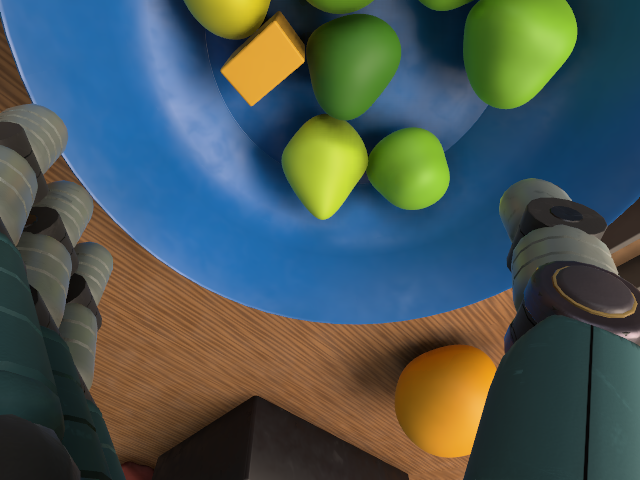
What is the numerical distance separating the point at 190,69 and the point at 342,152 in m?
0.21

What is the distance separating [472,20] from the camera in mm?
417

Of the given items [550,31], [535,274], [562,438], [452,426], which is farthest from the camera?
[452,426]

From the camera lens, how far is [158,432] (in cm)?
102.1

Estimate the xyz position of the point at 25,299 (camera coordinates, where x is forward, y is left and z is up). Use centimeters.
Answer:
(8.4, 6.3, -1.3)

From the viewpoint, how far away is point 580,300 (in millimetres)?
118

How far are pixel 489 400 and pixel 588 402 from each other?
0.02 m

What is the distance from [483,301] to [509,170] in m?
0.32

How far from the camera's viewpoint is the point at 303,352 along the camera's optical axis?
0.85 metres

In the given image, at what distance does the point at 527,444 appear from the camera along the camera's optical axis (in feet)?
0.28

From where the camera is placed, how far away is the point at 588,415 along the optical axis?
0.09 metres

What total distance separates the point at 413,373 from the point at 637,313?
2.321ft

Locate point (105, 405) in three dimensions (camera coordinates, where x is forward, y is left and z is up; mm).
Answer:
(942, 517, -399)

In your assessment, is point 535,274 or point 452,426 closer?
point 535,274

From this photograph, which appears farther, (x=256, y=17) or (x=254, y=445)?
(x=254, y=445)

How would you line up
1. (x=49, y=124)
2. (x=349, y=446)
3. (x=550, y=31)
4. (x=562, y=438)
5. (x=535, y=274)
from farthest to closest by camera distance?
(x=349, y=446) → (x=550, y=31) → (x=49, y=124) → (x=535, y=274) → (x=562, y=438)

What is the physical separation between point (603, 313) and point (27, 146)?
20.1 centimetres

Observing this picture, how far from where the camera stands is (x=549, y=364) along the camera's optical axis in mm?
102

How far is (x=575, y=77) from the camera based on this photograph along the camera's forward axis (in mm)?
476

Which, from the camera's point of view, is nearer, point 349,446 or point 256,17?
point 256,17

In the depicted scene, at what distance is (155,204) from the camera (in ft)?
1.54

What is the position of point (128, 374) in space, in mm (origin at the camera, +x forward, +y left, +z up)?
(875, 428, -301)

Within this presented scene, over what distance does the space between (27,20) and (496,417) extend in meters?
0.44
